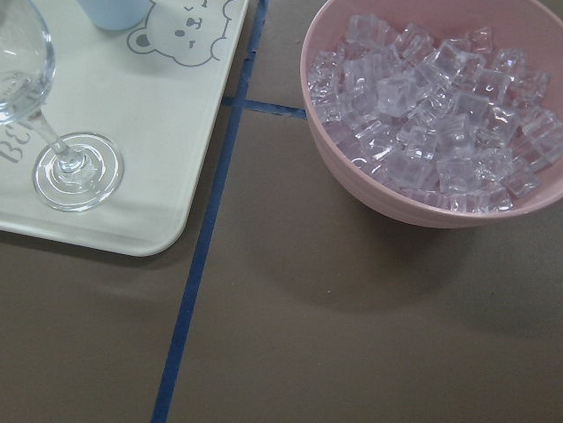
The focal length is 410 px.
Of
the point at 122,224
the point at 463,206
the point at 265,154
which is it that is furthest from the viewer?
the point at 265,154

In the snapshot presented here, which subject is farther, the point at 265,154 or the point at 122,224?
the point at 265,154

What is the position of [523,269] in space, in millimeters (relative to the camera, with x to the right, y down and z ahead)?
(189, 46, 322)

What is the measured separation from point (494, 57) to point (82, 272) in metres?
0.36

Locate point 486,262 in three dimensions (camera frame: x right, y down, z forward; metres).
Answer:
(0.160, 0.040, 0.323)

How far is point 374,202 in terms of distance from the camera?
26.6 cm

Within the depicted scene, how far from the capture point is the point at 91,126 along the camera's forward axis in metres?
0.35

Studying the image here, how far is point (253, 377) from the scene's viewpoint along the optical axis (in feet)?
0.94

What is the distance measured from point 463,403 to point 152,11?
429 millimetres

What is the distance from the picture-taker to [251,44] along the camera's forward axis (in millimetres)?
393

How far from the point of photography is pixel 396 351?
0.30 meters

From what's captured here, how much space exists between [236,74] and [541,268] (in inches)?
11.97

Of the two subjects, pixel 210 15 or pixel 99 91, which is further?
pixel 210 15

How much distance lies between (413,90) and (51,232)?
291 millimetres

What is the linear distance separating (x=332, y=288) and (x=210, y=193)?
0.12 metres

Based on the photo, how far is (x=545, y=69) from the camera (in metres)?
0.31

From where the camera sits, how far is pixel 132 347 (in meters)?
0.29

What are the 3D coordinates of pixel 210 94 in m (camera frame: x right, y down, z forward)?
(-0.063, -0.104, 0.369)

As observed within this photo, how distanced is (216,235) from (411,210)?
151mm

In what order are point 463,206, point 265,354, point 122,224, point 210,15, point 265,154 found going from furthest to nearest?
point 210,15 → point 265,154 → point 122,224 → point 265,354 → point 463,206

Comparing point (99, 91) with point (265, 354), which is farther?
point (99, 91)

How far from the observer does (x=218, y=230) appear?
324 millimetres

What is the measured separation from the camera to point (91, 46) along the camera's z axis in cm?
38.4
